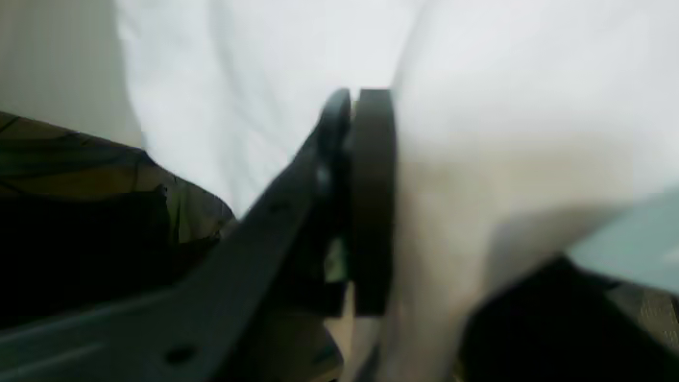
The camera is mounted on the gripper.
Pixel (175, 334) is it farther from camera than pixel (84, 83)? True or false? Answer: false
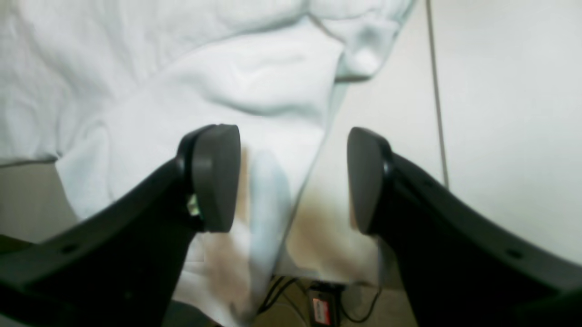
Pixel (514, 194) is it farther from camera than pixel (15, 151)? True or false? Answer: false
